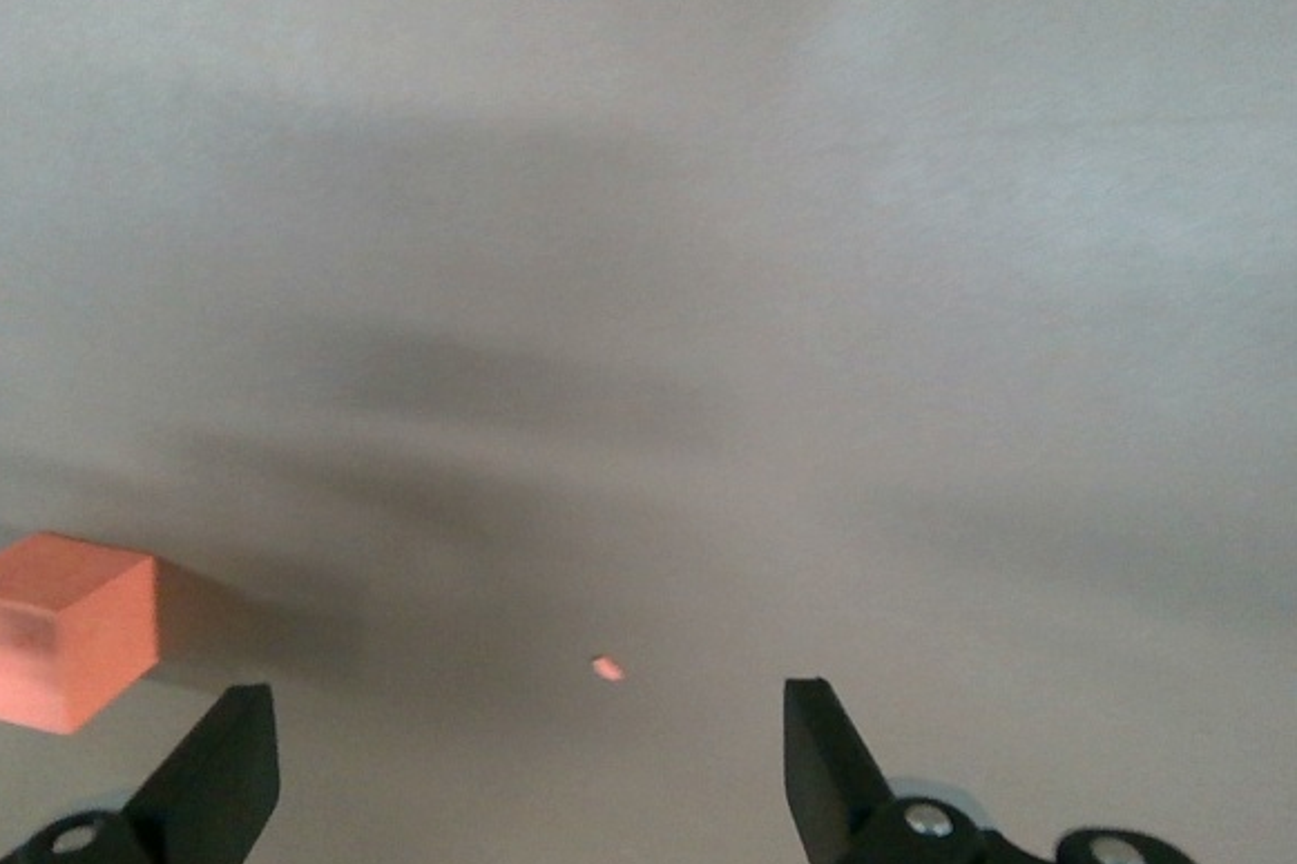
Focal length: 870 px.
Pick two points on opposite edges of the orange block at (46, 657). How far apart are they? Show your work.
Actual size: about 9.2 cm
Opposite edges: (46, 534), (46, 731)
Apparent size = 731 - 534 = 197 px
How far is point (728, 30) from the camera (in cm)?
31.5
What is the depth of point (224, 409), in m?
0.39
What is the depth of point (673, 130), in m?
0.33
